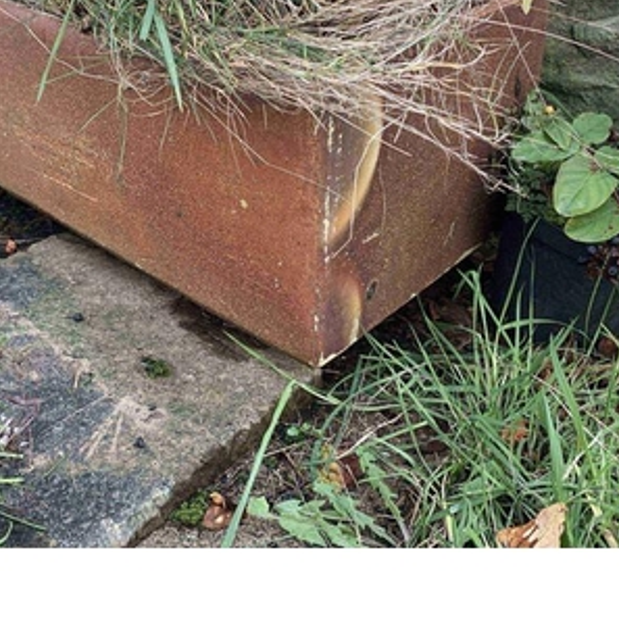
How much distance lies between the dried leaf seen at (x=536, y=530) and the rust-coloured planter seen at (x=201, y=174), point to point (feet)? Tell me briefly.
About 1.9ft.
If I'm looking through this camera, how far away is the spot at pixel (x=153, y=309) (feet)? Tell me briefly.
Somewhere near 5.6ft.
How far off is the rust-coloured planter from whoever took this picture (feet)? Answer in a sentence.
I'd estimate 5.2ft.
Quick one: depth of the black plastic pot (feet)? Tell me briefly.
5.5ft from the camera.
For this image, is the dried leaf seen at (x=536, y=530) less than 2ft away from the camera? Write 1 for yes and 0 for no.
0
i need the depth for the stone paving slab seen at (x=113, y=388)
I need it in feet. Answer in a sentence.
That's 5.1ft.
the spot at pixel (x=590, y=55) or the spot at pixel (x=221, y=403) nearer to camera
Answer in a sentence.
Pretty sure it's the spot at pixel (x=221, y=403).
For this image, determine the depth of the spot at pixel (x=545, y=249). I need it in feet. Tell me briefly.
About 5.5ft.
